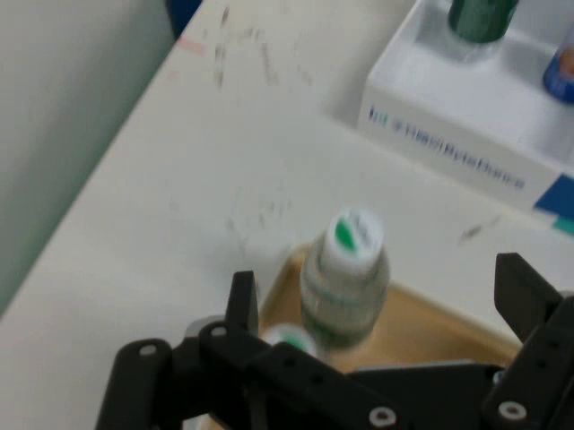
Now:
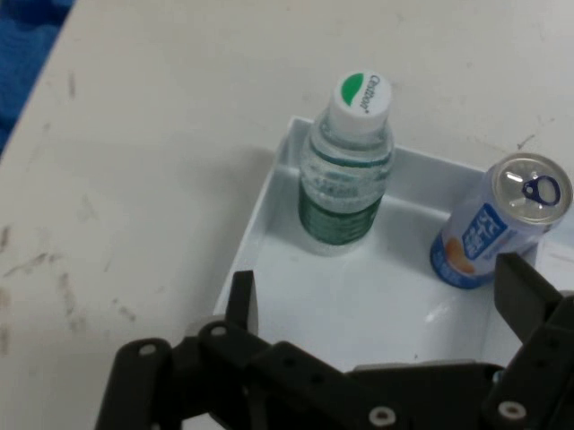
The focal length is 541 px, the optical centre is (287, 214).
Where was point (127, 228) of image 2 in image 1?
[310, 29]
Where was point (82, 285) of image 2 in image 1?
[275, 59]
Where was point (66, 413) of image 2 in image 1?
[257, 132]
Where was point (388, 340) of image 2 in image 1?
[500, 129]
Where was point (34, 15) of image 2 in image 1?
out of view
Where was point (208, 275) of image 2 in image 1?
[366, 68]
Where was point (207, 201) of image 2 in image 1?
[372, 21]
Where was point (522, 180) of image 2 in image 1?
out of view
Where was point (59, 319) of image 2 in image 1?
[257, 77]
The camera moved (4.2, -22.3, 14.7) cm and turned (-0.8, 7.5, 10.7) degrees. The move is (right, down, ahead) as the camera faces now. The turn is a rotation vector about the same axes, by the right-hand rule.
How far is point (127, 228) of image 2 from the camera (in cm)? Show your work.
Same point in image 1: (310, 29)
Lens distortion: small
With the camera's turn undone = (310, 29) rotated by (0.8, -7.5, -10.7) degrees = (203, 25)
Disparity in y = 25 - 228 = -203 px
Pixels from centre = 25 - 214 = -189 px
Depth = (focal length × move down - pixels from centre × move ahead) / disparity = (541 × (-22.3) - (-189) × 14.7) / (-203) = (-12064.3 - (-2778.3)) / (-203) = -9286 / (-203) = 45.7 cm
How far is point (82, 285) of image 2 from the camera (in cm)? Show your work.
Same point in image 1: (275, 59)
Lens distortion: small
With the camera's turn undone = (275, 59) rotated by (0.8, -7.5, -10.7) degrees = (174, 60)
Disparity in y = 60 - 285 = -225 px
Pixels from centre = 60 - 214 = -154 px
Depth = (focal length × move down - pixels from centre × move ahead) / disparity = (541 × (-22.3) - (-154) × 14.7) / (-225) = (-12064.3 - (-2263.8)) / (-225) = -9800.5 / (-225) = 43.6 cm
